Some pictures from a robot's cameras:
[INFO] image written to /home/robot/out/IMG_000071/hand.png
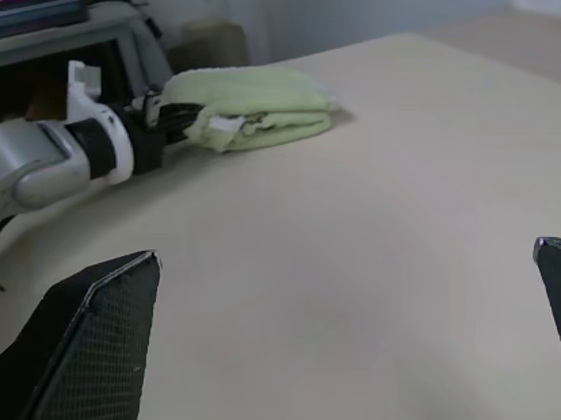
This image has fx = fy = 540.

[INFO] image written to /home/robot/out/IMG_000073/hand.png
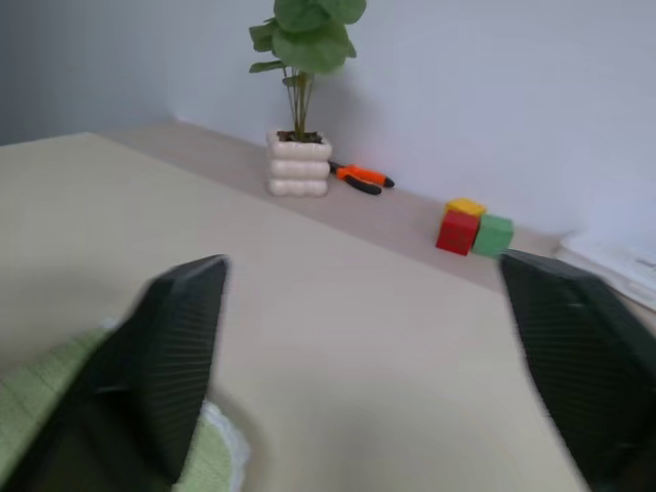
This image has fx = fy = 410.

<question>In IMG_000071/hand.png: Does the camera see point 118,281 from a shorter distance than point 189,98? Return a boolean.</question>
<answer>True</answer>
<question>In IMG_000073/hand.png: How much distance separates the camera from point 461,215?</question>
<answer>Roughly 19 inches from the viewpoint.</answer>
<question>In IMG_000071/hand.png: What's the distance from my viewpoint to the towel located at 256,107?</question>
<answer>Approximately 20 inches.</answer>
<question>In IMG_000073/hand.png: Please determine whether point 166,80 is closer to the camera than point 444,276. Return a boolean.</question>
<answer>False</answer>
